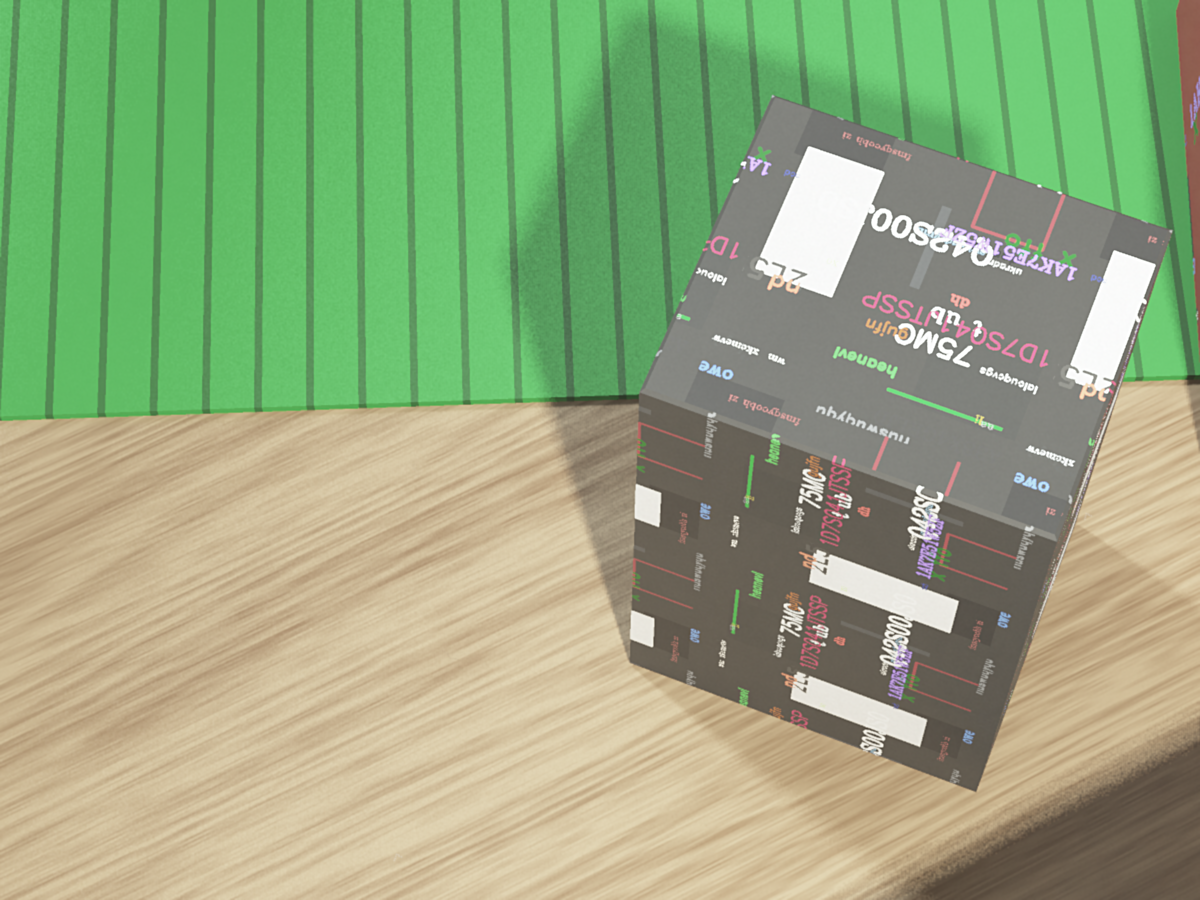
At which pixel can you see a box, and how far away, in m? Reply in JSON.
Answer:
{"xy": [877, 435], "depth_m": 0.561}

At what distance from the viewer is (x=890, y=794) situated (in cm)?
66.6

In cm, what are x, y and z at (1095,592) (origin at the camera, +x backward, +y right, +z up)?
(-68.7, 10.8, -3.1)

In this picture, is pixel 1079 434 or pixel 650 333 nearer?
pixel 1079 434

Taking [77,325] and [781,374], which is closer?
[781,374]

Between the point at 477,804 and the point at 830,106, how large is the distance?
0.191 metres

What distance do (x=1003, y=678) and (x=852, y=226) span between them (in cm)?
9.6

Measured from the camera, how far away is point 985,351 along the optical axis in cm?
56.9

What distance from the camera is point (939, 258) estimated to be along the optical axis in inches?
22.72

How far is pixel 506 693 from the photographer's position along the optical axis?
2.217ft

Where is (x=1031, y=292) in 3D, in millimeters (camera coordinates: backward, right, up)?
(-574, 79, 29)

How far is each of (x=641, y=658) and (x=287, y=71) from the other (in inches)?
6.81

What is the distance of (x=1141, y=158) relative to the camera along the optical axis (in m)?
0.734

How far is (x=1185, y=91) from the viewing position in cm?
73.6

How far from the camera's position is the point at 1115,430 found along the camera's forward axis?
2.313 feet

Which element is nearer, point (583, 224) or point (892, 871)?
point (892, 871)

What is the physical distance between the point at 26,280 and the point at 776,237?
0.215m

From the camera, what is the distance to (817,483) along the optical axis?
56.9cm
